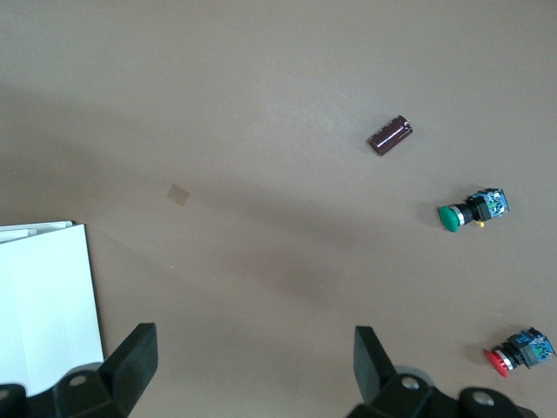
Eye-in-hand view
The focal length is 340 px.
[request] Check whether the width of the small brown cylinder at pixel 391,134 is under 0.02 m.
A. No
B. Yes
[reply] A. No
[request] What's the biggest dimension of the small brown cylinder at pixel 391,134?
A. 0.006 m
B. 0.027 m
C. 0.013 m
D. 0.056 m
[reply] D. 0.056 m
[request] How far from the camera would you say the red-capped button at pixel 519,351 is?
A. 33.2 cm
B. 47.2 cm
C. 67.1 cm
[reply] B. 47.2 cm
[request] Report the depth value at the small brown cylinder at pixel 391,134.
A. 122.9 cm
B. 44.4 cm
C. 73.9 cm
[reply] B. 44.4 cm
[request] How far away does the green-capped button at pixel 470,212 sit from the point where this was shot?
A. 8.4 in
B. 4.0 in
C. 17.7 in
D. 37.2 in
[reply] C. 17.7 in
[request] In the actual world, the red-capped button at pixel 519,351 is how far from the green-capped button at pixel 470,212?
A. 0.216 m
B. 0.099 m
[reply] A. 0.216 m
